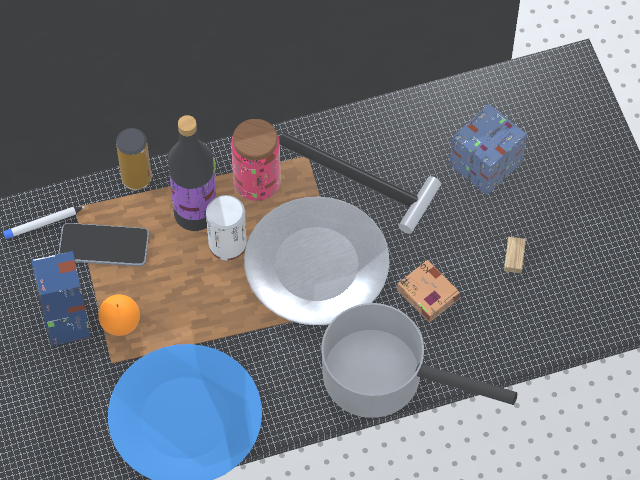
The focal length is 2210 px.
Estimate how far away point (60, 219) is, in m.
3.860
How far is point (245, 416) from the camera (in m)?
3.680
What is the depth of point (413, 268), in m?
3.827
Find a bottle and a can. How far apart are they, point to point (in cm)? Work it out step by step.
Bottle: pixel (191, 177), depth: about 369.3 cm
Can: pixel (133, 159), depth: about 379.8 cm
Gap in the image plane: about 11.1 cm
Depth gap = 379.8 - 369.3 = 10.5 cm
Total distance = sqrt(gap in the image plane^2 + depth gap^2) = sqrt(11.1^2 + 10.5^2) = 15.3 cm
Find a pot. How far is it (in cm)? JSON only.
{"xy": [384, 363], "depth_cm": 373.7}
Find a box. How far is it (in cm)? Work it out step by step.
Location: (487, 149)
Edges: (462, 174), (513, 123)
Size in the image = sqrt((513 - 462)^2 + (174 - 123)^2) = 72 px
Actual size: about 13.1 cm
Depth = focal length * actual size / size in the image = 2210 * 13.1 / 72 = 402.1 cm
